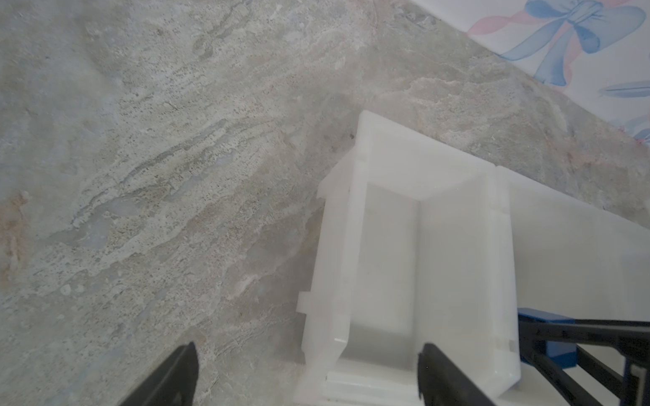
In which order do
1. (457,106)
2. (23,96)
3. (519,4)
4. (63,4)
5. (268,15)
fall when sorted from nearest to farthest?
(23,96)
(63,4)
(268,15)
(457,106)
(519,4)

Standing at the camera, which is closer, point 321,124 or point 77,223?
point 77,223

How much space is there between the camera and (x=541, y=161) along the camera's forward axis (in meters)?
0.394

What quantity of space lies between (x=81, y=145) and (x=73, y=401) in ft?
0.517

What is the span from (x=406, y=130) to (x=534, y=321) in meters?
0.158

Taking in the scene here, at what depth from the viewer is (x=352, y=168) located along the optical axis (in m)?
0.186

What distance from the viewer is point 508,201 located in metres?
0.229

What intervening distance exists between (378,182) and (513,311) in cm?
13.7

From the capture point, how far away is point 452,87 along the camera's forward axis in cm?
36.8

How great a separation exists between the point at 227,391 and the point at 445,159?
0.726 ft

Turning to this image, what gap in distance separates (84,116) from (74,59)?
0.047m

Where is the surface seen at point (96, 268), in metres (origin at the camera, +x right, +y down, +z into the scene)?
(-0.155, 0.041, 0.182)

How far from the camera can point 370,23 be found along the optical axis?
1.127 feet

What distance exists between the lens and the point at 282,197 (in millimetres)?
245

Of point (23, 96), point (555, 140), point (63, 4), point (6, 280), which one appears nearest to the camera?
point (6, 280)

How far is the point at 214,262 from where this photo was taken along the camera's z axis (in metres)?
0.211

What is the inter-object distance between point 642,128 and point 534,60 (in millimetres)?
242

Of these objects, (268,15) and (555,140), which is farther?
(555,140)

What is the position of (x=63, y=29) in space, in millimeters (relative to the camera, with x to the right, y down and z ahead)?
(-210, -130, 211)

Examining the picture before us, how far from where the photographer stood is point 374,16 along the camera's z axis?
0.349 meters

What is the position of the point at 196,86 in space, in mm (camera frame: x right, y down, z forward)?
(-114, -96, 241)

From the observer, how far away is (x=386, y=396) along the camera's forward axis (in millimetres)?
193

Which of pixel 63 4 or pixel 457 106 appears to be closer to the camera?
pixel 63 4
